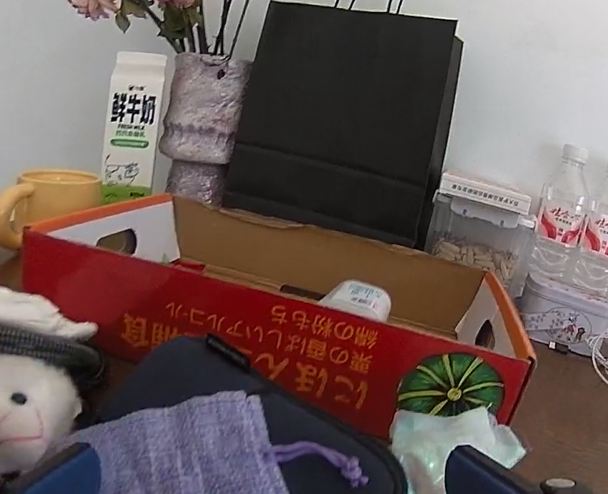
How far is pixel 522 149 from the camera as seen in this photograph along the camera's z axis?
0.66 meters

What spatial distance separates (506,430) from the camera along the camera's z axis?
21.9 cm

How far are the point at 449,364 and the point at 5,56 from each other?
113.4cm

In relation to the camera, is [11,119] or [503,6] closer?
[503,6]

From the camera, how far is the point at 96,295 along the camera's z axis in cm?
31.8

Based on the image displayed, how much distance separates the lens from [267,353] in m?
0.30

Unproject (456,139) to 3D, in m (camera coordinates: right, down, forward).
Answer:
(0.206, -0.149, 0.690)

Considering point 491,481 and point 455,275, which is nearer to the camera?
point 491,481

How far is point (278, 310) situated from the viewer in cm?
29.0

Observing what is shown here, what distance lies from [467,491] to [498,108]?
0.65 meters

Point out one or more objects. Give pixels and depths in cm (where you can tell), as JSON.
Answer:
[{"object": "purple pouch", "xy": [203, 487], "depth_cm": 17.2}, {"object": "seed jar", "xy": [478, 244], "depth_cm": 58.7}, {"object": "red cardboard box", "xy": [274, 337], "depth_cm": 29.4}, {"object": "navy case", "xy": [274, 401], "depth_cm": 20.5}, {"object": "white bottle", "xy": [356, 299]}]

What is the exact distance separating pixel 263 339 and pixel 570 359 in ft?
1.24

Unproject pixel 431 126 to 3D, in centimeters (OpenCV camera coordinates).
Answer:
(14.5, -13.9, 58.7)

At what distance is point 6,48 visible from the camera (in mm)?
988

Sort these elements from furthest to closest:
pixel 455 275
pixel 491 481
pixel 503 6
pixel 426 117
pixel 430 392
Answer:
pixel 503 6 → pixel 426 117 → pixel 455 275 → pixel 430 392 → pixel 491 481

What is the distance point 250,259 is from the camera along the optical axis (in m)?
0.53

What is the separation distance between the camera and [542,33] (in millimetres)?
626

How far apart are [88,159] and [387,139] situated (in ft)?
1.93
